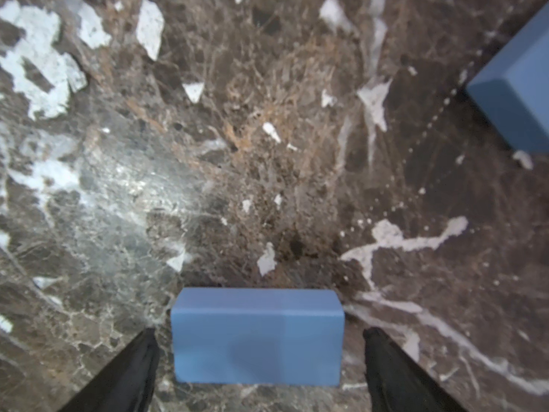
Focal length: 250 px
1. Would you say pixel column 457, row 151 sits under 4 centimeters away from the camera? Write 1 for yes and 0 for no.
0
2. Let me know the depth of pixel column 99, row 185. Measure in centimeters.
8.9 centimeters.
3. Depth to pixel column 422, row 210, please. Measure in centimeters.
Looks like 9.6 centimeters.
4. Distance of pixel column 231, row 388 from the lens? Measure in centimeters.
It's about 11.2 centimeters away.
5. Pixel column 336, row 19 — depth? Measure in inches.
Pixel column 336, row 19 sits about 3.2 inches away.
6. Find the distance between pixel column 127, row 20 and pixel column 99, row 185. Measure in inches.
Just about 2.1 inches.
